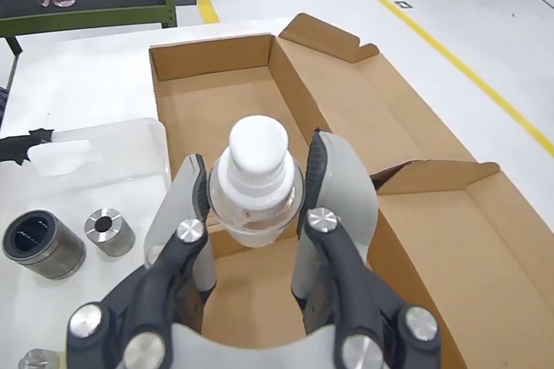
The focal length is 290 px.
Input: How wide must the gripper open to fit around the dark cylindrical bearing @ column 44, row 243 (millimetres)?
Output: Close to 53 millimetres.
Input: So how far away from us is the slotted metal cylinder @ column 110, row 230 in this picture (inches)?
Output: I'd say 11.8 inches.
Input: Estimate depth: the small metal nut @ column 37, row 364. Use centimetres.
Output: Around 23.4 centimetres.
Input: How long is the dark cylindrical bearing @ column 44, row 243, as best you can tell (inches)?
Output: About 3.2 inches, I think.
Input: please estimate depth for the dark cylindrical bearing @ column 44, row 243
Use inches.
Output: About 10.6 inches.
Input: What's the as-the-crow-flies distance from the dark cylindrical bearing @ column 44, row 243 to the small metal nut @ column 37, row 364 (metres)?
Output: Around 0.103 metres.
